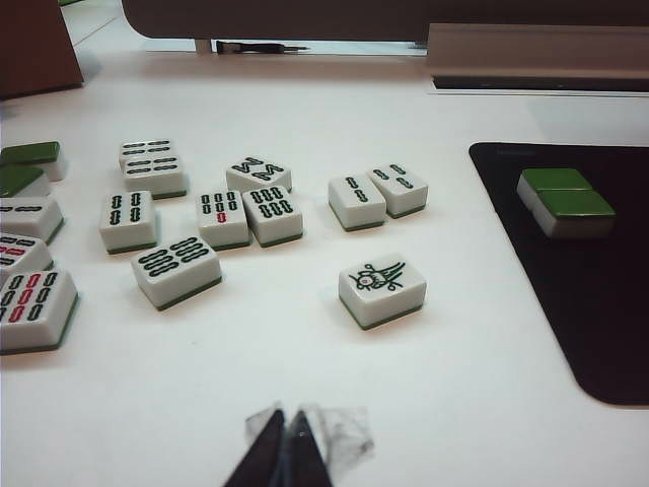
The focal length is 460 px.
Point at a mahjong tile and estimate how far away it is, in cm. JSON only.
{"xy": [172, 273], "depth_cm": 27.0}
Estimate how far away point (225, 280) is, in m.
0.298
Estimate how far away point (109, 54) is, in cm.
67.0
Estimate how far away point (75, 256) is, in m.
0.315
